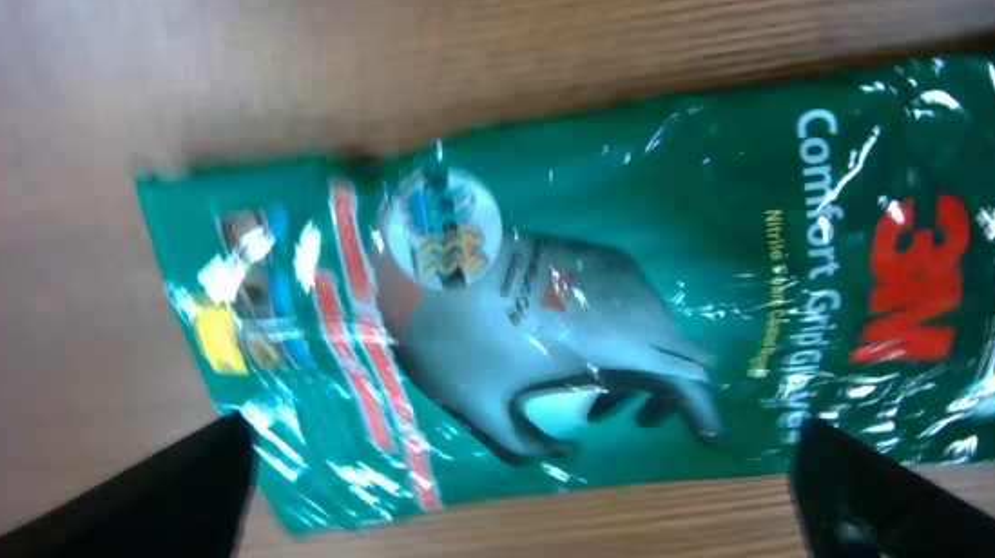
The approach-axis offset between the TCP and the green pack at (559, 305) is 67mm.
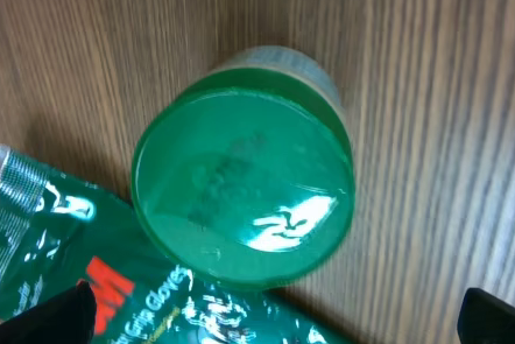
The approach-axis offset between the TCP and the green pack at (60, 236) is 104mm.
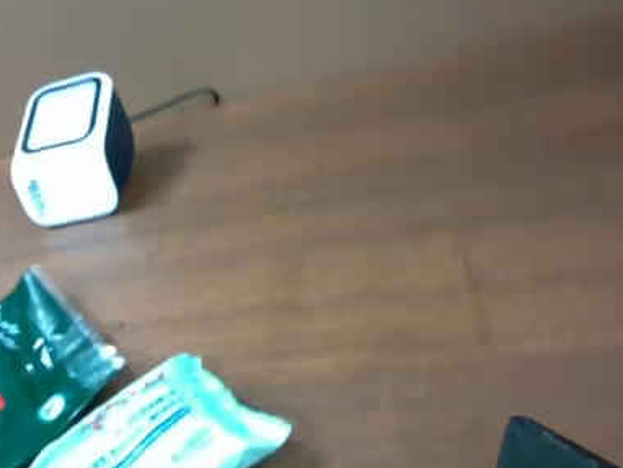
The approach-axis offset between the TCP and the green pack at (26, 362) is 188mm.
